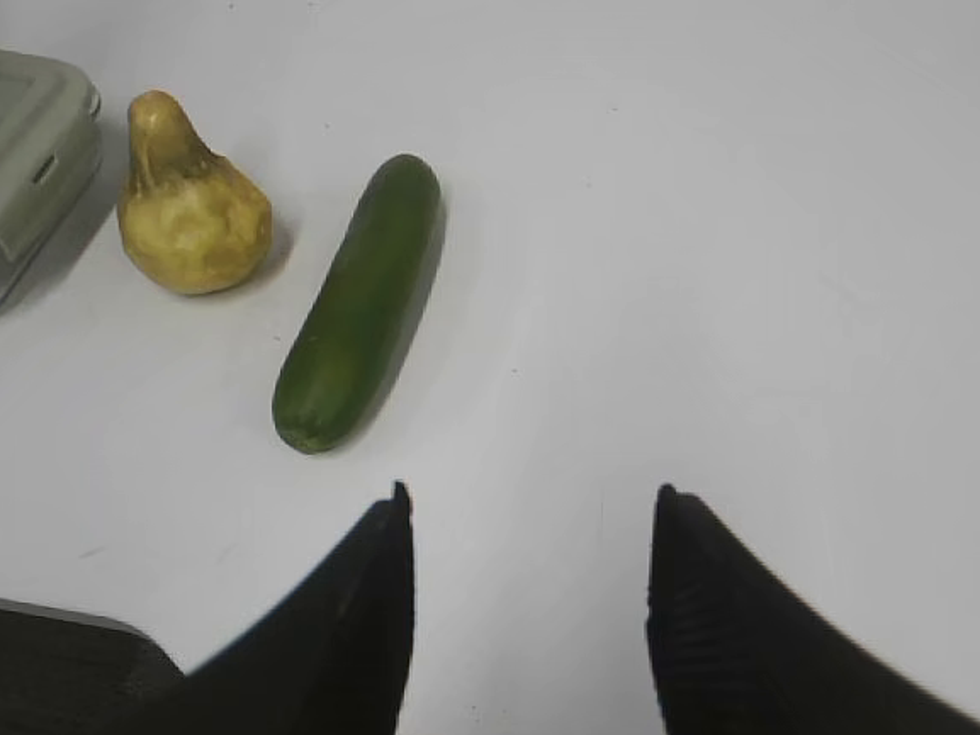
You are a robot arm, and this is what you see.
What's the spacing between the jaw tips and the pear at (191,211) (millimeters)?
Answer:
305 mm.
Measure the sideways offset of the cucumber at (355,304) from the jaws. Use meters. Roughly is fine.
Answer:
Left 0.07 m.
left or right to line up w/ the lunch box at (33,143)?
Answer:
Left.
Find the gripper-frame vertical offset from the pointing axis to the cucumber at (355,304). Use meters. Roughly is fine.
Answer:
Down 0.05 m.
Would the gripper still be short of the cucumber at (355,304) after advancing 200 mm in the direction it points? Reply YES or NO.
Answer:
YES.
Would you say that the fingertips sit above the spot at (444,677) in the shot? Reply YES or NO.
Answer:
YES.
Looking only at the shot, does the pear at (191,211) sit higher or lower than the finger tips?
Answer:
Higher.
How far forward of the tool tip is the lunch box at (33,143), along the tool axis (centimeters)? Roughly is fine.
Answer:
29 cm.
